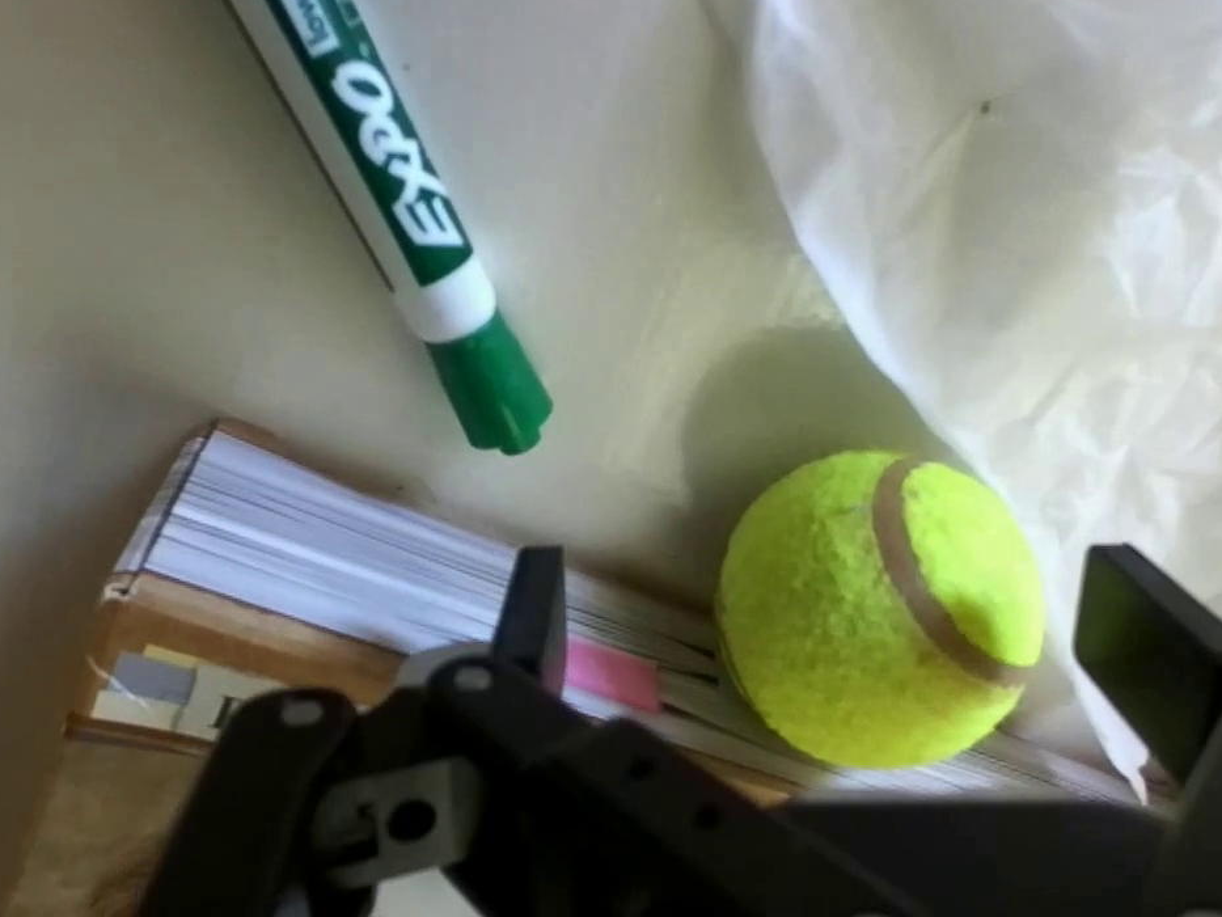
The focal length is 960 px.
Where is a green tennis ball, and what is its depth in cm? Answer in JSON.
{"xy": [870, 608], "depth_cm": 16.8}
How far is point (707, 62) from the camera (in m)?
0.166
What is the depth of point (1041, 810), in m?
0.095
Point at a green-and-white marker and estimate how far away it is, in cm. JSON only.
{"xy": [390, 170], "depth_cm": 15.5}
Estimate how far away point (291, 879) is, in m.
0.085
